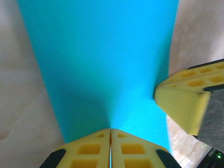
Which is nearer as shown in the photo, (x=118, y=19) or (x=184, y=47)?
(x=118, y=19)

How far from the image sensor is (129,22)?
0.255 feet

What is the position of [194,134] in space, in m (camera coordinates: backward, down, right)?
(-0.090, 0.033, 0.056)

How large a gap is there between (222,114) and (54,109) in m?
0.095

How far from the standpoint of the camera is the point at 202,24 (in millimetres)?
127

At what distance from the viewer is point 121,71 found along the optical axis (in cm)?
8.6

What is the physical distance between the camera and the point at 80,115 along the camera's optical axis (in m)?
0.078

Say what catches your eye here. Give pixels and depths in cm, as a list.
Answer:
- sheet (101,52): 7.4 cm

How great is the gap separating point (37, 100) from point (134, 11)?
7.0cm

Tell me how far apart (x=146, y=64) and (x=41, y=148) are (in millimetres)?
82

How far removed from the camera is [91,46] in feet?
0.227

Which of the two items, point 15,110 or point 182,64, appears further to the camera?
point 182,64

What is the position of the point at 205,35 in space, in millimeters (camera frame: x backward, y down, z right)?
(-137, -50, 97)

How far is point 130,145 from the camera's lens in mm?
72

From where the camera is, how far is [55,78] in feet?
0.208

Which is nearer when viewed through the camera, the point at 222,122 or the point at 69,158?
the point at 69,158

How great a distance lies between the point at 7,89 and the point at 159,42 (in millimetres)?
94

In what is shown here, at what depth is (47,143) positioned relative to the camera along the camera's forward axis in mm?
71
